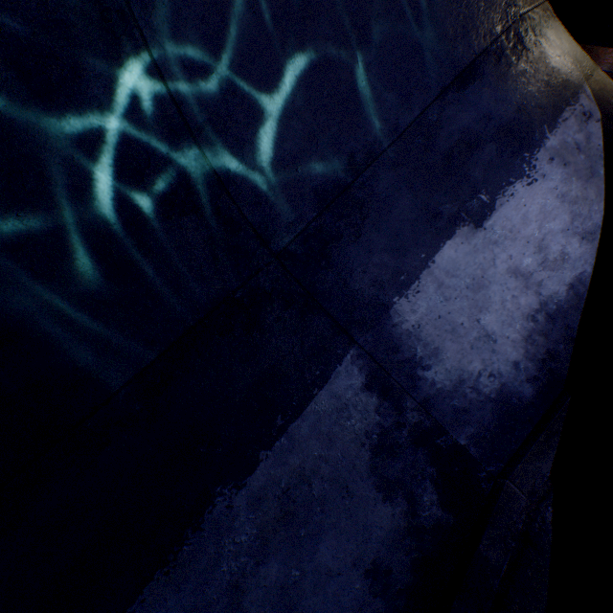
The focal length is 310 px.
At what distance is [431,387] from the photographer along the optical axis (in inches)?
99.2

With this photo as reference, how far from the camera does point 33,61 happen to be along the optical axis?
4.74 feet

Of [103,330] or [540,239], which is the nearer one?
[103,330]

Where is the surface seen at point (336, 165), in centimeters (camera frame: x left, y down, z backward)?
(-25, -116, -251)

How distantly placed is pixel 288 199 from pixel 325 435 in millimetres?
1805

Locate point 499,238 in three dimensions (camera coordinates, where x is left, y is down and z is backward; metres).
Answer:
(-1.71, -0.61, -2.72)

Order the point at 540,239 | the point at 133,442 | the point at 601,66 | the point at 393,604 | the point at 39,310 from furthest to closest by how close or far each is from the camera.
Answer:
the point at 601,66
the point at 540,239
the point at 393,604
the point at 133,442
the point at 39,310

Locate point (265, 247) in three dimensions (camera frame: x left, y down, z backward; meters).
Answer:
(0.32, -0.46, -2.40)

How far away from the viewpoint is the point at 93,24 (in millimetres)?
1543

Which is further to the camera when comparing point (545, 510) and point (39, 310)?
point (545, 510)

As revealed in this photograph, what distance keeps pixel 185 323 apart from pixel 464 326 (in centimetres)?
222

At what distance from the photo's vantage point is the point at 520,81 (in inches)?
109

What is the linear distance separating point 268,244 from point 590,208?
2872 millimetres

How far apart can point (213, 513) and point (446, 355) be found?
2.06m

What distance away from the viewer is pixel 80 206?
5.67 feet

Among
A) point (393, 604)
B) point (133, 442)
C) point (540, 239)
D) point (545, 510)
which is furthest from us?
point (540, 239)

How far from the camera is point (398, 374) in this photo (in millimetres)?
2506

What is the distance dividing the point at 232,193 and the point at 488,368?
8.19ft

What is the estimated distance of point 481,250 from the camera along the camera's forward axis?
2.70 m

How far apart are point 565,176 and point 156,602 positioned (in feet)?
14.1

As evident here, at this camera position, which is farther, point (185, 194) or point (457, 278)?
point (457, 278)

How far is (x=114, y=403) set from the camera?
1846 mm

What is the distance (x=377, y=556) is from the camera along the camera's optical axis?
6.81ft
